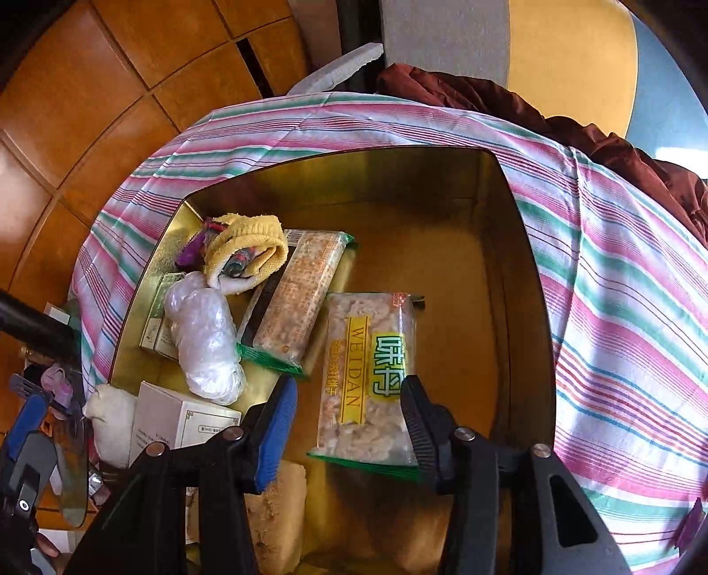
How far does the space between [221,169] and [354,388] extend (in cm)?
34.9

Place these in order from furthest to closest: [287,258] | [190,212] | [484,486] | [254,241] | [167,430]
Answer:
[190,212] → [287,258] → [254,241] → [167,430] → [484,486]

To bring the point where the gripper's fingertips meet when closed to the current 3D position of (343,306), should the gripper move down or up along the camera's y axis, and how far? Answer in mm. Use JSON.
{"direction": "up", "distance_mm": 38}

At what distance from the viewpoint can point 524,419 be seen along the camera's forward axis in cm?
10.8

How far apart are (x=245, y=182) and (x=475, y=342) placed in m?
0.217

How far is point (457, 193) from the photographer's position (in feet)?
0.602

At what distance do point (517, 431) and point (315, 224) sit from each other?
20.7 cm

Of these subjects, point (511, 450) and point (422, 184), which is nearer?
point (511, 450)

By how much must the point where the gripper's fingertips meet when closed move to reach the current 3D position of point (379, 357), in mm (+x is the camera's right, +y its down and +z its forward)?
(15, -12, 8)

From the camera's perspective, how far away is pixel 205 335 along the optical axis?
0.473 ft

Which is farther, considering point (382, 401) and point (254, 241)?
point (254, 241)

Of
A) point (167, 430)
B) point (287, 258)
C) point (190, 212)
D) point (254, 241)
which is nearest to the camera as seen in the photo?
point (167, 430)

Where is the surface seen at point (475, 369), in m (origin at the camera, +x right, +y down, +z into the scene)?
(0.074, 0.035, 0.143)

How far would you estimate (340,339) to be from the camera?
0.148 m

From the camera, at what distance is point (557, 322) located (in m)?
0.137

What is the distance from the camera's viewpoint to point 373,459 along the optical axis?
0.385ft

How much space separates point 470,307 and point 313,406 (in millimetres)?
116

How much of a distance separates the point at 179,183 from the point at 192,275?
0.944 ft

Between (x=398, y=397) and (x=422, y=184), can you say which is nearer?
(x=398, y=397)

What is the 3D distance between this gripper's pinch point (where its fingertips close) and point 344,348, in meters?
0.022

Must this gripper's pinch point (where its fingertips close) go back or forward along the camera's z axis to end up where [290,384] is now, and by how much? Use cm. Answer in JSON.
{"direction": "back", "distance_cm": 2.6}

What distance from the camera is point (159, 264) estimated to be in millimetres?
200

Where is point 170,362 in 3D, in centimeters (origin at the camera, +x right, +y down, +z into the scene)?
(-15.6, 4.7, 19.9)

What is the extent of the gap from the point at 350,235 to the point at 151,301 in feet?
0.597

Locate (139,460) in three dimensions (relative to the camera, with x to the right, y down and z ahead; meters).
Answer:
(-0.062, 0.045, 0.053)

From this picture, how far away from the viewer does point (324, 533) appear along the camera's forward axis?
124mm

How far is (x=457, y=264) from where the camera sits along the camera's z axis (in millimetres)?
172
